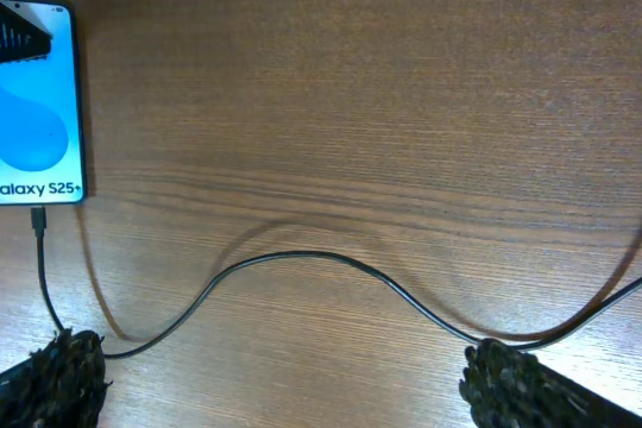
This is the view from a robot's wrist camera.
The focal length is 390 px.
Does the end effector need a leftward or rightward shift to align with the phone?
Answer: Left, that's it.
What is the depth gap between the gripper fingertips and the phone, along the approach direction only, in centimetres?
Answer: Looks like 24.9 centimetres.
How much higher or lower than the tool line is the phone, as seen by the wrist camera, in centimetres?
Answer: Around 3.2 centimetres up, I think.
